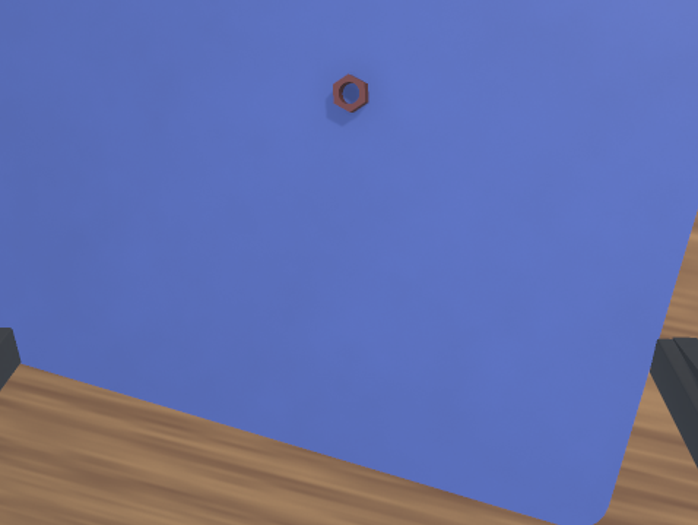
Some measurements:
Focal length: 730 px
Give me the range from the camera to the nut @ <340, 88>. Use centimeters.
about 29.0 centimeters
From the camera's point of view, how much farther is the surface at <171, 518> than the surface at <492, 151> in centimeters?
about 6.4 centimeters
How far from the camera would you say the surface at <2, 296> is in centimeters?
about 35.0 centimeters
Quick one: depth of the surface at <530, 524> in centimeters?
about 30.7 centimeters
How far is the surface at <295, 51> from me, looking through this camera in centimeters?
about 29.7 centimeters
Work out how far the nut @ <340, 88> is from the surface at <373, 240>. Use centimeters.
about 6.3 centimeters
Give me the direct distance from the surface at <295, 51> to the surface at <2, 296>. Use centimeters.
about 17.9 centimeters
